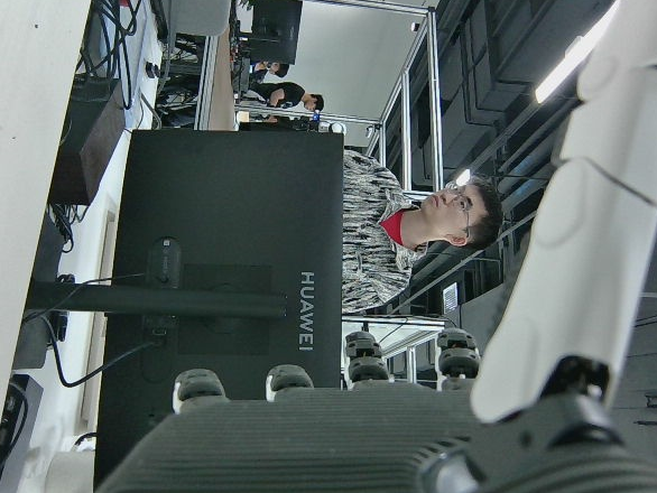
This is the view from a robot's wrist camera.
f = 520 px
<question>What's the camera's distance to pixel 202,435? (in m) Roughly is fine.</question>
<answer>0.11</answer>
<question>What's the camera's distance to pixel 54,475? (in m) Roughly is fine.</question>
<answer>0.77</answer>
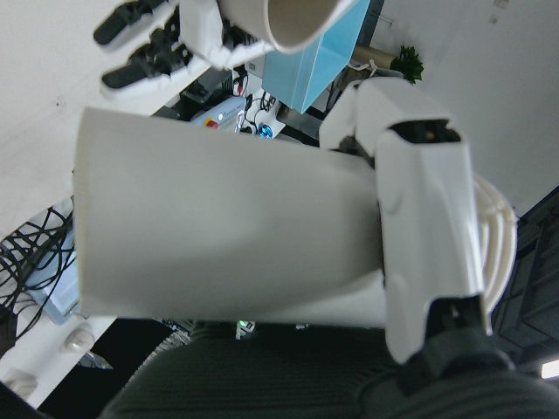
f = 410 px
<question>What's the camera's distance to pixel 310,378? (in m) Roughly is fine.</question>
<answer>0.12</answer>
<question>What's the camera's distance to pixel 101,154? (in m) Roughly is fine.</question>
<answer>0.10</answer>
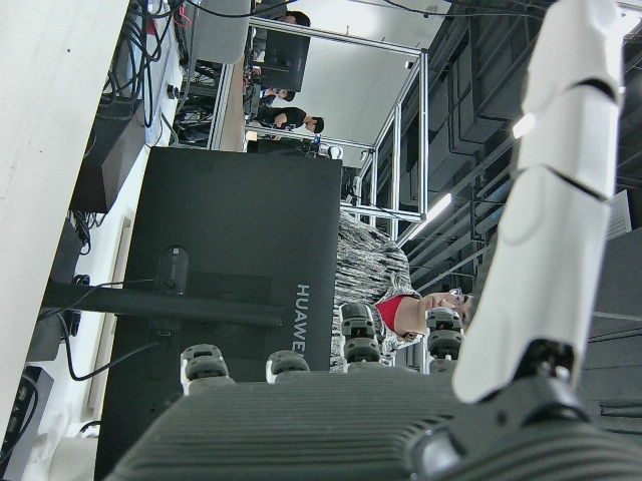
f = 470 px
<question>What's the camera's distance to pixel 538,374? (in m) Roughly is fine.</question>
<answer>0.09</answer>
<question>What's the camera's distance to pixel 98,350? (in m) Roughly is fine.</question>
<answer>0.90</answer>
